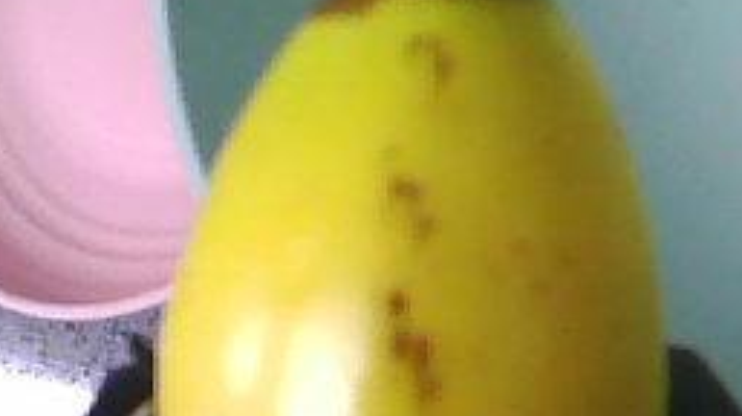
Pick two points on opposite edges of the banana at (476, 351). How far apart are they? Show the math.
True size ≈ 3.5 cm
Edge pixels: (163, 351), (662, 351)
Apparent size = 662 - 163 = 499 px
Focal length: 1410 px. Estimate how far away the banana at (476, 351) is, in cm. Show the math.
Depth = focal length · true size / apparent size = 1410 · 3.5 / 499 = 9.9 cm
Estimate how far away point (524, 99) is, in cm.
10.2
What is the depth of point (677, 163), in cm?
22.7
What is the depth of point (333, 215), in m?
0.097
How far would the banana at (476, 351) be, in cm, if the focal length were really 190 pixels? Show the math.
Depth = focal length · true size / apparent size = 190 · 3.5 / 499 = 1.3 cm
